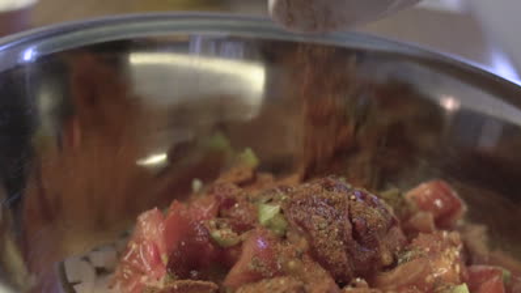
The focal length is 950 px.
<question>please estimate depth for the chopped tomato chunk seen at (255, 259)
Roughly is fine.</question>
<answer>316mm</answer>
<question>If I'm looking through this camera, how far away is the red tomato piece seen at (140, 258)? Roughly is fine.</question>
<answer>342mm</answer>
<question>Where along the depth axis is the spot at (490, 217), counting from the camera? Roughly is fine.</question>
<answer>383mm</answer>
